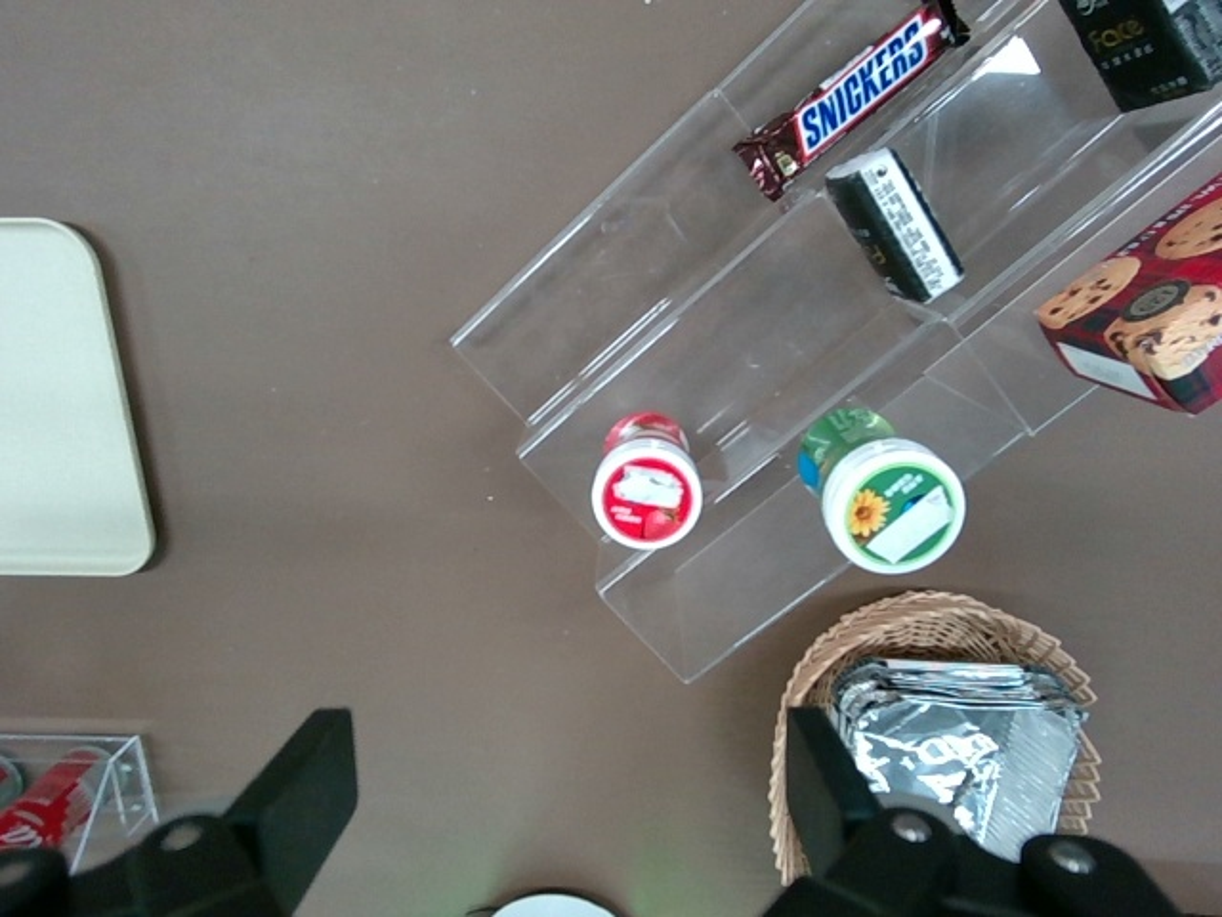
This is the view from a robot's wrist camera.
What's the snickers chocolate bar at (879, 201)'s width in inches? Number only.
1.4
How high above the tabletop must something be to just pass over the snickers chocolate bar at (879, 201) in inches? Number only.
5.6
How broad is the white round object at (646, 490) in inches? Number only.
2.1
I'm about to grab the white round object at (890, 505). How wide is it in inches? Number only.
2.2
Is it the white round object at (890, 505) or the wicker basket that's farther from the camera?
wicker basket
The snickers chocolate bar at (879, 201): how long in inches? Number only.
3.1
